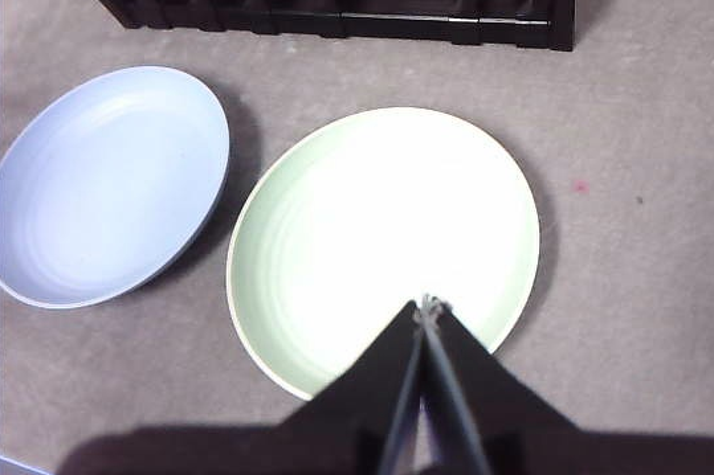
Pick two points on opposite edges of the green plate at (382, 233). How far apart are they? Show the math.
Physical span ≈ 20.4 cm
Edges: (227, 283), (533, 203)
Span in the image = √((533 − 227)² + (283 − 203)²) = 316 px
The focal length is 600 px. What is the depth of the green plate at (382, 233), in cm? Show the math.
Distance from the camera = focal length × physical span / span in the image = 600 × 20.4 / 316 = 38.7 cm
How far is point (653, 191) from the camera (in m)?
0.377
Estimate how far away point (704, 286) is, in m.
0.345
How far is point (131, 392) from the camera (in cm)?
38.7
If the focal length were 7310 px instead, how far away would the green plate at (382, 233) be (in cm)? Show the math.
Distance from the camera = focal length × physical span / span in the image = 7310 × 20.4 / 316 = 471.9 cm
